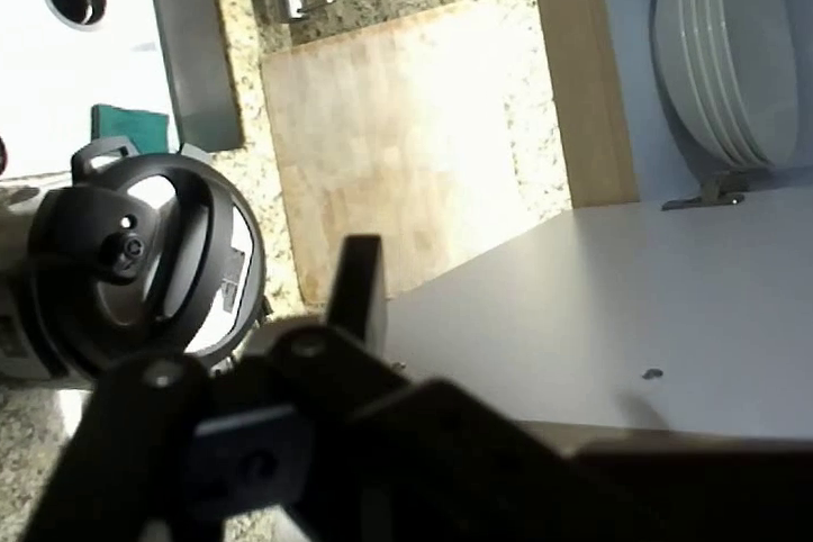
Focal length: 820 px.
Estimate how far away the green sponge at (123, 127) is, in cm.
112.6
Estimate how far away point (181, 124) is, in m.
1.252
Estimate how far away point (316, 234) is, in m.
1.197
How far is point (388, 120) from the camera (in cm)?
111.4
